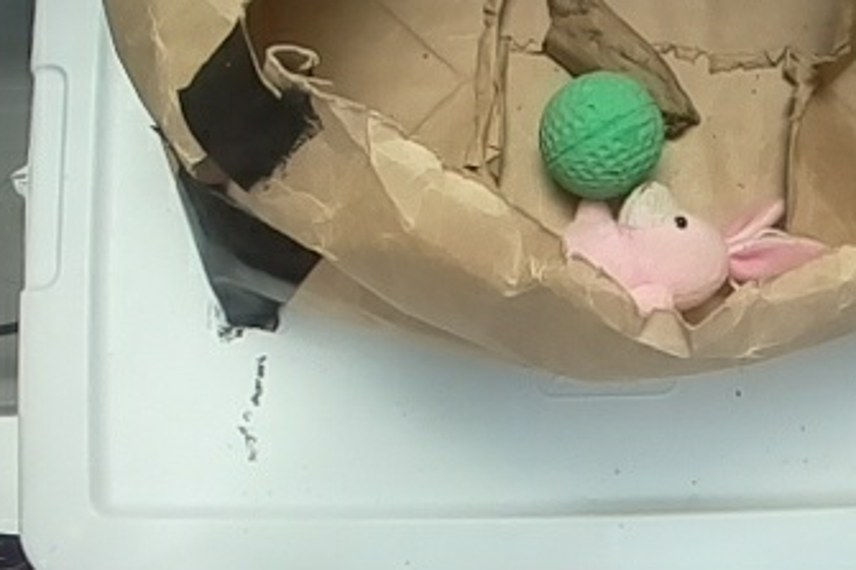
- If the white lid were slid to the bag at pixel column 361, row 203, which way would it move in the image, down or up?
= up
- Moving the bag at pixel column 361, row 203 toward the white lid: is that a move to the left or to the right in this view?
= right
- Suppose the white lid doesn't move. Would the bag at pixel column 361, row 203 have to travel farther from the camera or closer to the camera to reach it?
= farther
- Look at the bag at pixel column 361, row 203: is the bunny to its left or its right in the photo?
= right
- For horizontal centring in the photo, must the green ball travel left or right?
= left
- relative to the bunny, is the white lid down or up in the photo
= down
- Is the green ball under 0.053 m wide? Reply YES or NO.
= YES
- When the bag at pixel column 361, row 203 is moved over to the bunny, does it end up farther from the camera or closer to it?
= farther
